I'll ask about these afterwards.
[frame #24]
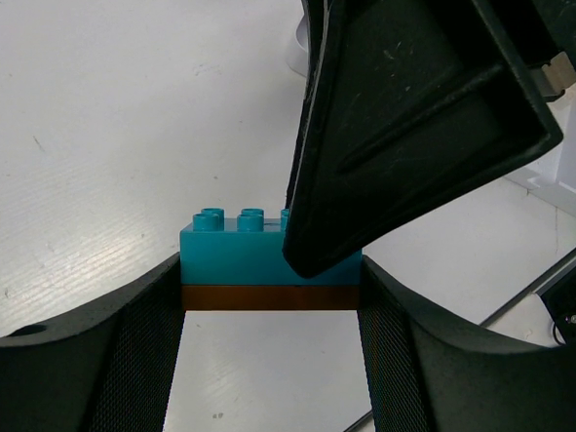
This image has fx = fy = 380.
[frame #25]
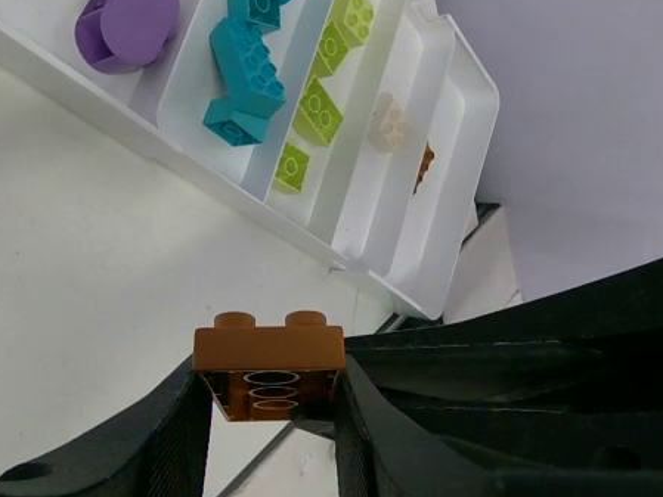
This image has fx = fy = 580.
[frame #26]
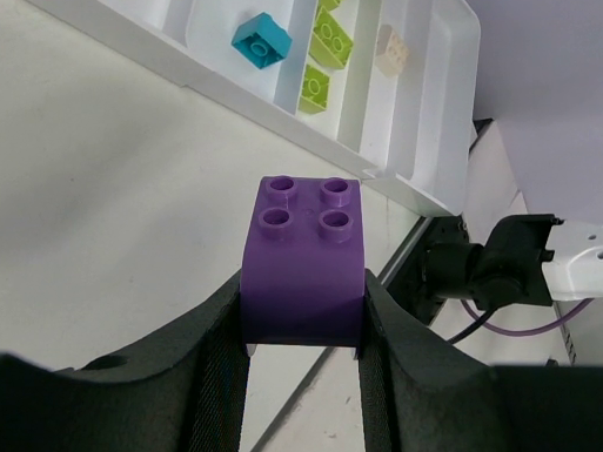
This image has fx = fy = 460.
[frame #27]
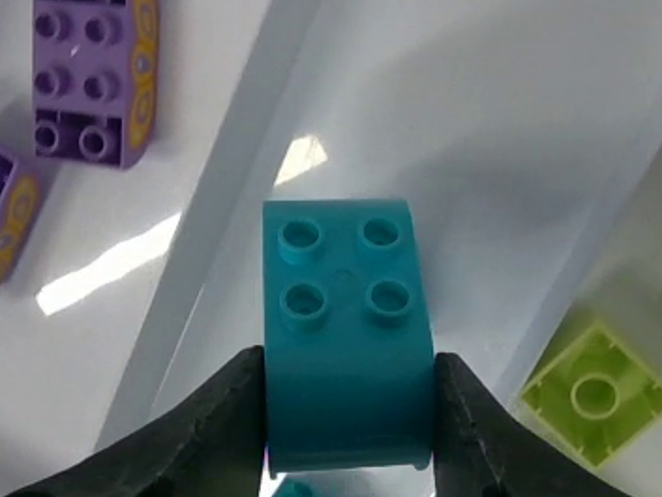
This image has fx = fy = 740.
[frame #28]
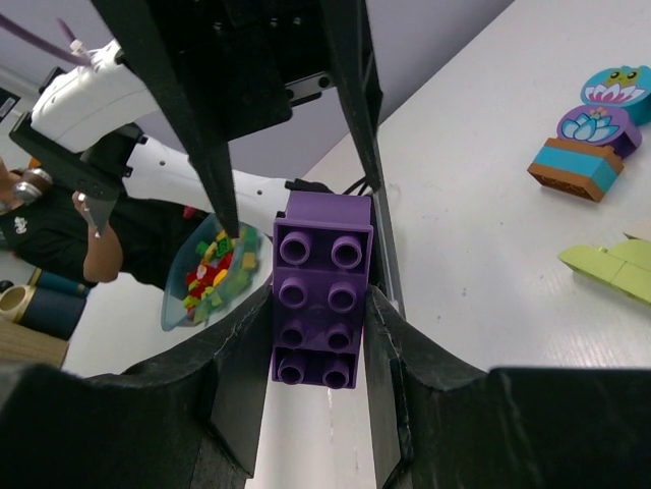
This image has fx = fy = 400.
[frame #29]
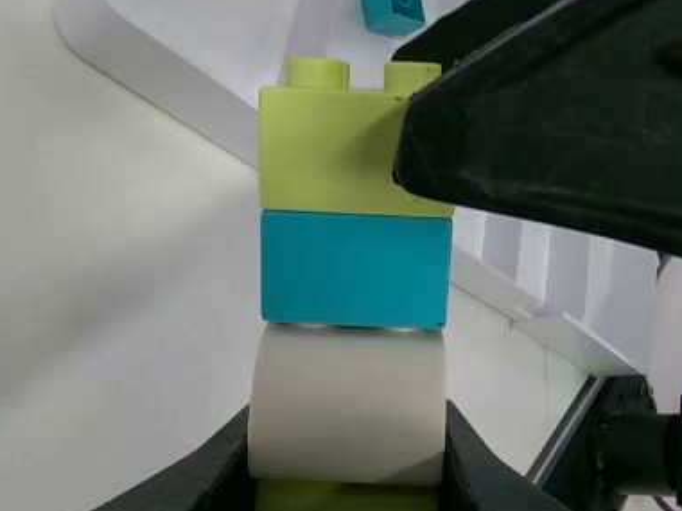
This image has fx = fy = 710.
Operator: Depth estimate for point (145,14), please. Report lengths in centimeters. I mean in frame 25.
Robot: 33.1cm
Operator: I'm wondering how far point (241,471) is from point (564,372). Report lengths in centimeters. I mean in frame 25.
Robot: 36.1cm
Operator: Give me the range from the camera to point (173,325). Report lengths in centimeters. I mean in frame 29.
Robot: 31.5cm
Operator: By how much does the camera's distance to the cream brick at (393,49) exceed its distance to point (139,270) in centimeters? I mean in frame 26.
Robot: 16.5cm
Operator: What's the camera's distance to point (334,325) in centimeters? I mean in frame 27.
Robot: 13.9cm
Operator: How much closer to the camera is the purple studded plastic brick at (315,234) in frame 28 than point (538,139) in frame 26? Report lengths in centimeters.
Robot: 52.2cm
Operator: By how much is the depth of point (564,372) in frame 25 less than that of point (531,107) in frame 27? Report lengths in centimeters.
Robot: 6.2cm
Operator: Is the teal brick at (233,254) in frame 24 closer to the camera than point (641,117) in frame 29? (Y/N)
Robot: N
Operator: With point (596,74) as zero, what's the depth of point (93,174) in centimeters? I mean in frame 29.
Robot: 21.8cm
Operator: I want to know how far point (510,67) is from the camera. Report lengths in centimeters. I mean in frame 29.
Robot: 8.8cm
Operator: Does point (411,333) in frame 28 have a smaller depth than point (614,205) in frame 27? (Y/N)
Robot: Y
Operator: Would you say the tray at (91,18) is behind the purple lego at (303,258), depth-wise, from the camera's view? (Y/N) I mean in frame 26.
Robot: Y
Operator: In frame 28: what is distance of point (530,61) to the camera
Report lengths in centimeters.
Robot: 49.4cm
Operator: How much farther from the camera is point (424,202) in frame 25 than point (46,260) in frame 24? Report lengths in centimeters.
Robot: 28.9cm
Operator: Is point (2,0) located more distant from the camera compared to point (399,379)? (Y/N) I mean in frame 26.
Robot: Y
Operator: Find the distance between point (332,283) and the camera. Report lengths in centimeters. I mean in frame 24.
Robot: 13.7cm
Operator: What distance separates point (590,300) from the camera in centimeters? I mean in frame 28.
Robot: 33.0cm
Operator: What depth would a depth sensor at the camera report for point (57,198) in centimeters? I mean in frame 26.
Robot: 27.0cm
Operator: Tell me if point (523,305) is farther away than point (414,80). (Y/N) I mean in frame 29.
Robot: Y
